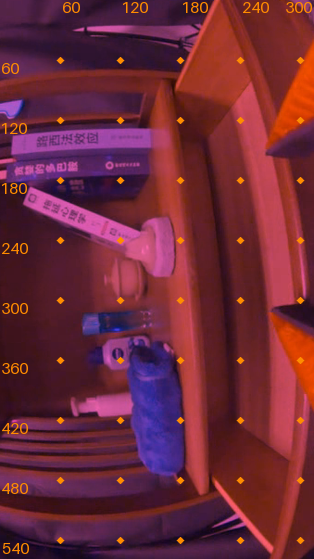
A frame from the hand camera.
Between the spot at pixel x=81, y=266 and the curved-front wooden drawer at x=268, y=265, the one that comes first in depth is the curved-front wooden drawer at x=268, y=265.
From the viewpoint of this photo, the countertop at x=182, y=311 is 343 mm away.
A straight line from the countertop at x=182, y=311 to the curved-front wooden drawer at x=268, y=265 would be 130 mm long.
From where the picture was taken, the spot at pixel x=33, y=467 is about 356 mm away.
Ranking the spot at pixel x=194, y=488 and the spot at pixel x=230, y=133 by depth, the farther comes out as the spot at pixel x=230, y=133.
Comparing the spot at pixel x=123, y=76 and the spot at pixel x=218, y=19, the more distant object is the spot at pixel x=123, y=76.
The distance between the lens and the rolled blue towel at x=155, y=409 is 352 mm.
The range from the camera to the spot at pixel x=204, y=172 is 477 mm.
